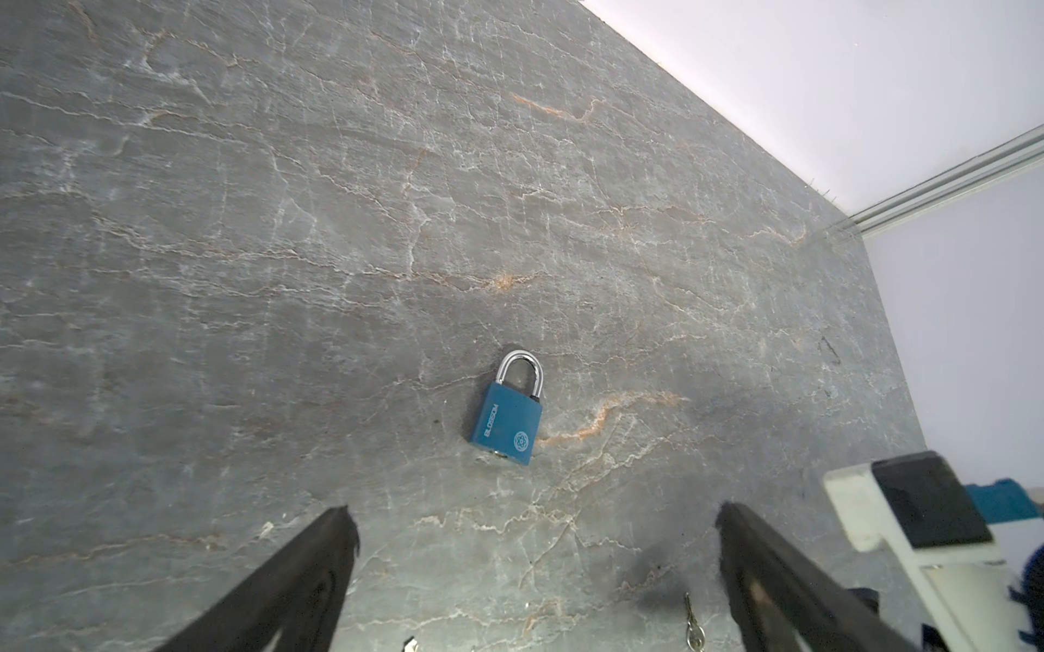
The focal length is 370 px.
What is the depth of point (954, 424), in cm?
52.5
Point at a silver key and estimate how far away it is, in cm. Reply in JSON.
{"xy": [694, 632], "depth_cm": 24.6}
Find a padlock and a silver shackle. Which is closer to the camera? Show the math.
Padlock: at (509, 417), depth ≈ 21.3 cm
Silver shackle: at (516, 354), depth ≈ 23.7 cm
Depths: 21.3 < 23.7
Closer to the camera: padlock
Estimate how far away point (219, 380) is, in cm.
16.5
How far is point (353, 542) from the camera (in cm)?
9.9
